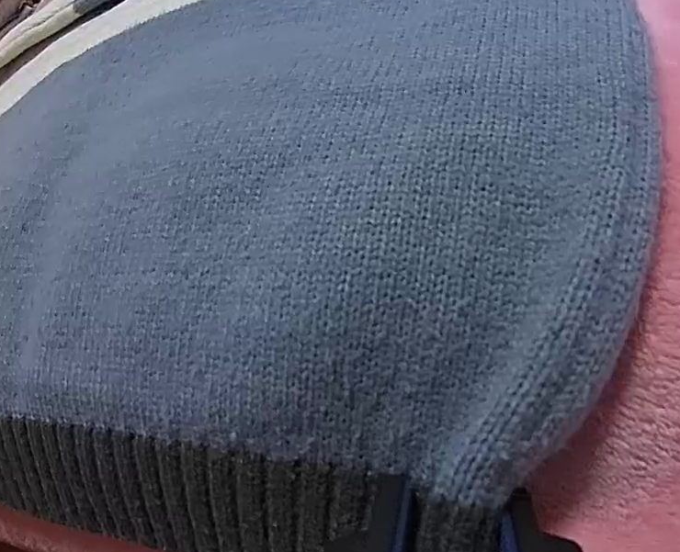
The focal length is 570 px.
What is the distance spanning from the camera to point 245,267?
0.129 meters

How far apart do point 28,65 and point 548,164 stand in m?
0.346

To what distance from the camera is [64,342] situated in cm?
14.5

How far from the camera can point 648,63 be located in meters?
0.119

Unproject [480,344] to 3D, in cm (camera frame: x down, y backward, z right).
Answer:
(1.3, -10.1, 2.6)

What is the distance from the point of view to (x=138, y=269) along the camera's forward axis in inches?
5.65

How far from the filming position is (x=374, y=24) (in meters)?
0.161

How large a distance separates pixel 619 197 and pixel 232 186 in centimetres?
9.2

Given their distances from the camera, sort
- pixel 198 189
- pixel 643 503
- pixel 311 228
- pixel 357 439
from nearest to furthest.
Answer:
pixel 643 503 < pixel 357 439 < pixel 311 228 < pixel 198 189

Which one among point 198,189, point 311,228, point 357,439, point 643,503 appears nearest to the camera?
point 643,503

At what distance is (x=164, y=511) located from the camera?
0.402ft

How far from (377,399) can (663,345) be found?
0.056m

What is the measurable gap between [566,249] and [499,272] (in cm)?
1.4

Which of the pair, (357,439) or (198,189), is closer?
(357,439)

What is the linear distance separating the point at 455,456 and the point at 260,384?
4.3 centimetres

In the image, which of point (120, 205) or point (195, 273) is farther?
point (120, 205)

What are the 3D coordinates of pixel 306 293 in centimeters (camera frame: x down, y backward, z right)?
(0.4, -11.8, -0.7)

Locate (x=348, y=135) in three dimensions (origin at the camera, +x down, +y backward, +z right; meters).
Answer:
(-0.034, -0.135, 0.001)

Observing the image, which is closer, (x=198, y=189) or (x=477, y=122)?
(x=477, y=122)

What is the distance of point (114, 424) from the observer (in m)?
0.126

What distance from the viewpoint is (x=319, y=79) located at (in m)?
0.152

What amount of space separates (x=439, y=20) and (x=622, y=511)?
0.136 metres

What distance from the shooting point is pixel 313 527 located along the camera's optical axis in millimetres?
106
